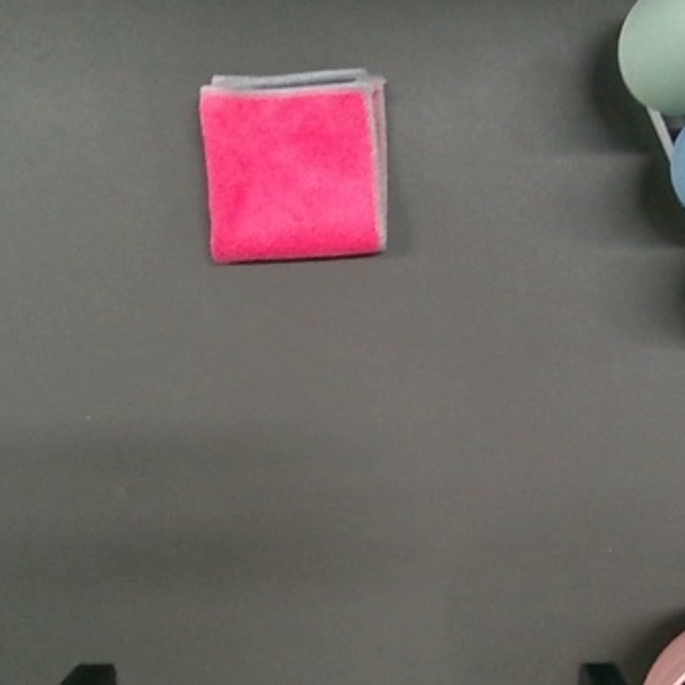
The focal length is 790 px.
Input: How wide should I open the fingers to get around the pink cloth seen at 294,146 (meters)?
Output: Close to 0.119m.
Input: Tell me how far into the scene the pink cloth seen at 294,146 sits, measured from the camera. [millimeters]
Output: About 525mm from the camera.
